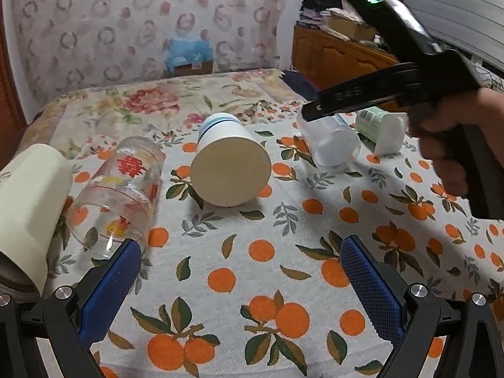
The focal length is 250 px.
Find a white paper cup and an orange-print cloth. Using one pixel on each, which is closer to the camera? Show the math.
White paper cup: pixel (231, 166), depth ≈ 20.8 cm
Orange-print cloth: pixel (242, 316), depth ≈ 15.1 cm
Compare the depths: 15.1 < 20.8
Closer: orange-print cloth
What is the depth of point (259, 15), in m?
1.83
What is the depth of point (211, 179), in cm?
21.1
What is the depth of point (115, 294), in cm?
8.0
